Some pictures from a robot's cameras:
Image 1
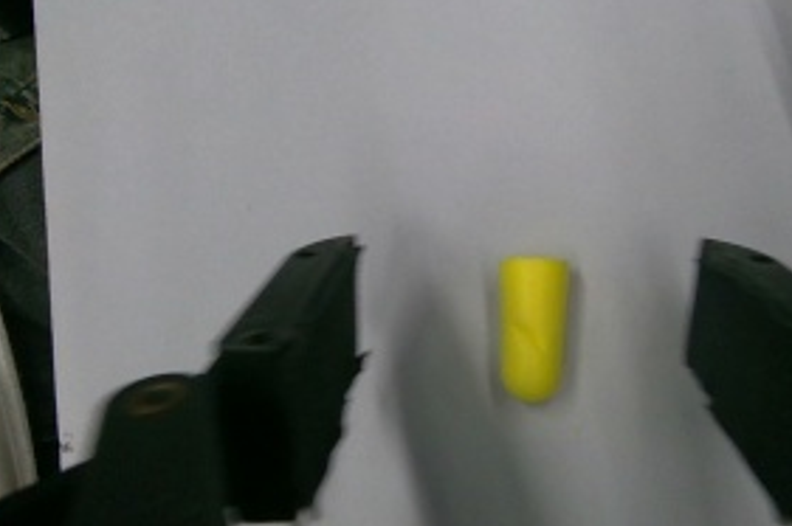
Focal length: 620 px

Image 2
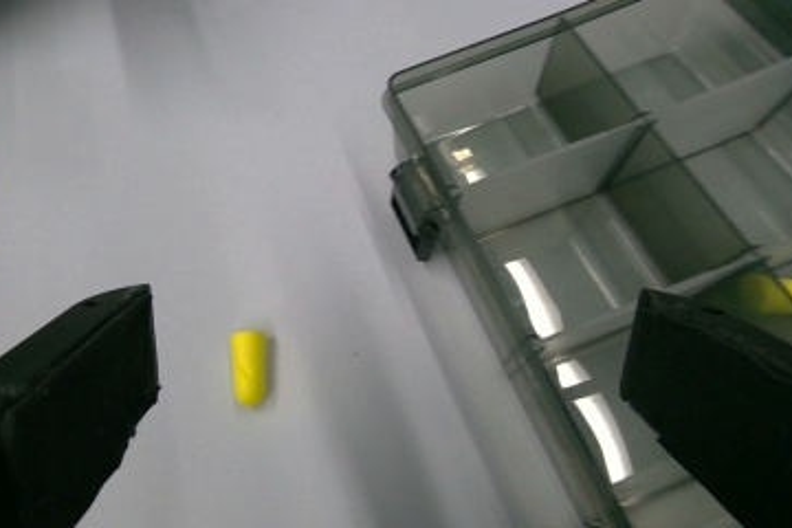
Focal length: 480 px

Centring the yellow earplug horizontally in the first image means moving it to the left.
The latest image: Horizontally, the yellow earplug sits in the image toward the left.
